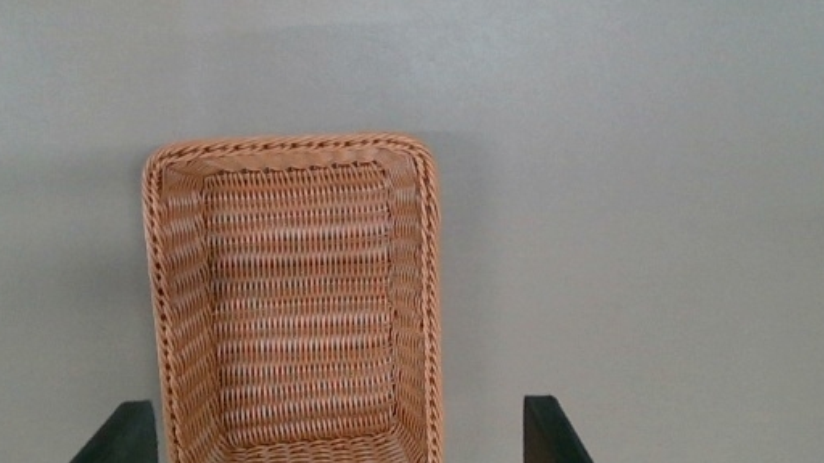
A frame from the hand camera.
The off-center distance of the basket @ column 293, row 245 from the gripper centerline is 0.067 m left.
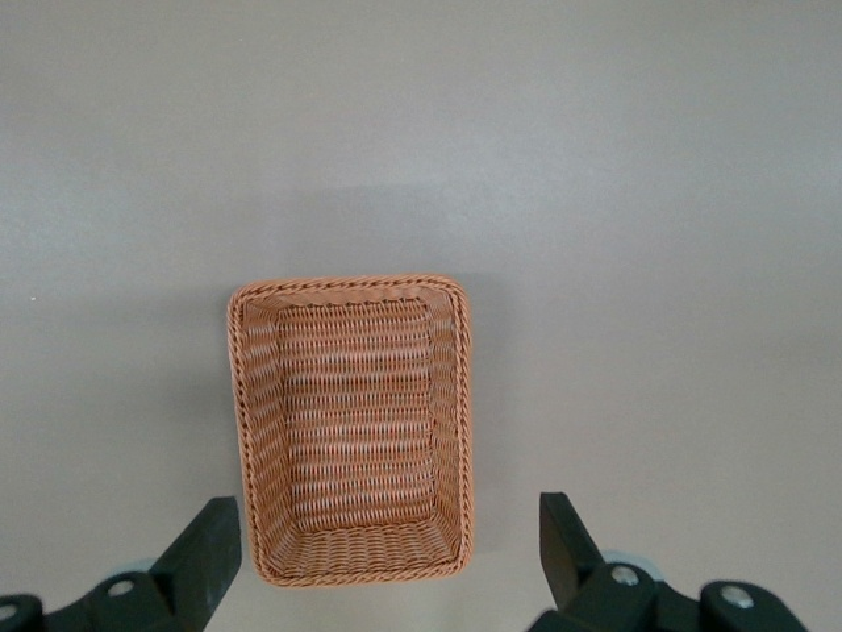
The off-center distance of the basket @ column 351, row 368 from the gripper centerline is 0.067 m left.
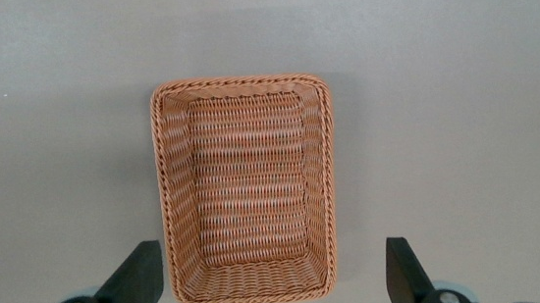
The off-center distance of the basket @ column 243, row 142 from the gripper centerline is 0.070 m left.
